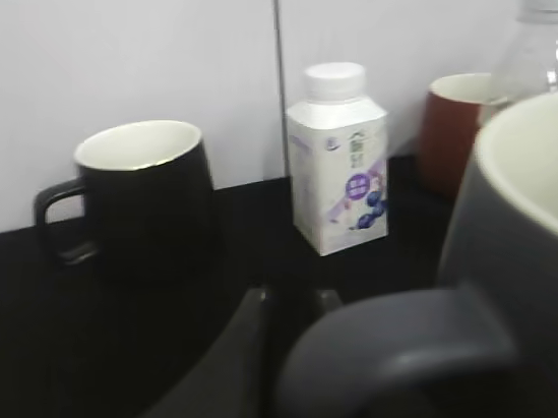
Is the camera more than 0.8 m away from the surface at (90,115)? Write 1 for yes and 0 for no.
0
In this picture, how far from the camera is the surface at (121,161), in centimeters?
34.2 cm
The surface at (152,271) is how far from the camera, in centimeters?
31.7 cm
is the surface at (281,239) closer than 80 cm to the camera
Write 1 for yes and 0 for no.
1
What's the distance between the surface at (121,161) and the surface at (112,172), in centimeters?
5.4 cm
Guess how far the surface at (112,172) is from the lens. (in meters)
0.290 m
